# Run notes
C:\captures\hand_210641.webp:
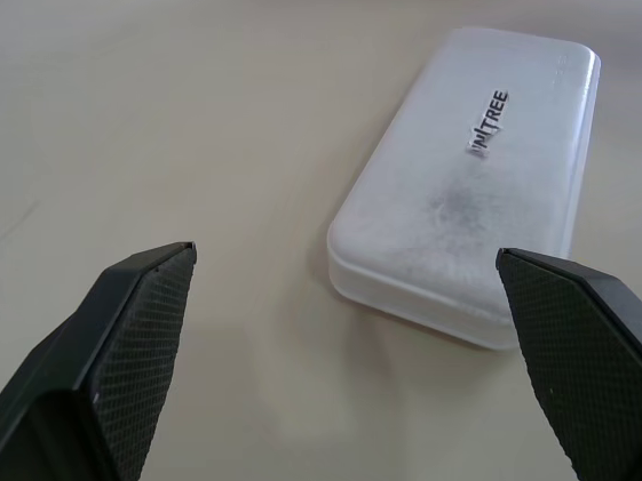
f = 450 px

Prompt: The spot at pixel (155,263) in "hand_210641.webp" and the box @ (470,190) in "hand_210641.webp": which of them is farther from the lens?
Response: The box @ (470,190) in "hand_210641.webp"

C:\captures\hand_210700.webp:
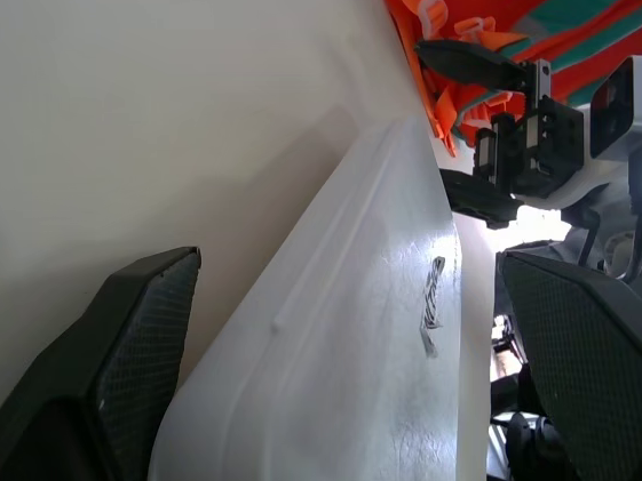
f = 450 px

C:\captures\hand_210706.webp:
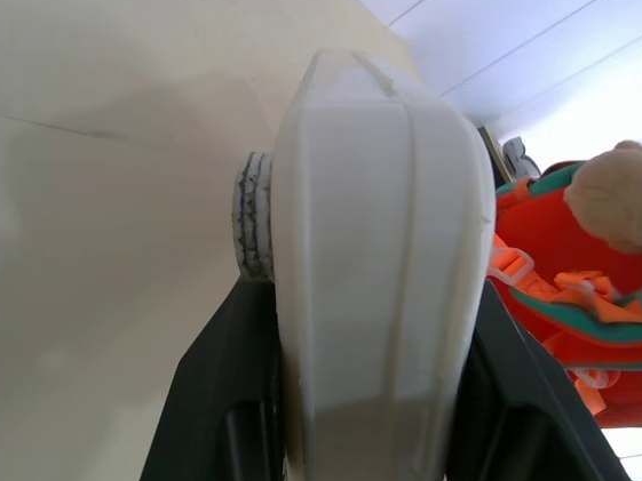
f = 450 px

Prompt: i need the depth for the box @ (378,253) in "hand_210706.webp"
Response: 5.8 centimetres

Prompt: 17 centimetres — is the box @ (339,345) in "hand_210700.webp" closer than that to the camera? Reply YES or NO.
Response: YES

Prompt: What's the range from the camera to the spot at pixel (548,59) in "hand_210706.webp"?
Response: 82.2 centimetres

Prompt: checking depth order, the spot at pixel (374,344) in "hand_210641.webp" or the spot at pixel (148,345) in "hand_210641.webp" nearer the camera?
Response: The spot at pixel (148,345) in "hand_210641.webp"

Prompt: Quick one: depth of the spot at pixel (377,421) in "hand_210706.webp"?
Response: 6.3 centimetres

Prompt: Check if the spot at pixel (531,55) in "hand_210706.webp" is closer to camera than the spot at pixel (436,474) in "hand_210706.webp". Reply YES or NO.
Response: NO

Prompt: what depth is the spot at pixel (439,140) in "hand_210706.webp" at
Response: 6.0 centimetres

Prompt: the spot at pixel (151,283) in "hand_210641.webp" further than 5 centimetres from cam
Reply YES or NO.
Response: YES

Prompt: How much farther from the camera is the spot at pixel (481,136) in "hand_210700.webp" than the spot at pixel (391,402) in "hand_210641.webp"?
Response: 13.7 centimetres

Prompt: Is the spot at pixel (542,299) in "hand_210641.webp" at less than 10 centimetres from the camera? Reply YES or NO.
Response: YES

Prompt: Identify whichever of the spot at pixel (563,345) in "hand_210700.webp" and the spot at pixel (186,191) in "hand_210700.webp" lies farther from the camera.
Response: The spot at pixel (186,191) in "hand_210700.webp"

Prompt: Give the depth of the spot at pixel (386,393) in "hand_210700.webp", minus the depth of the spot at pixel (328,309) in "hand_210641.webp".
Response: -5.9 centimetres

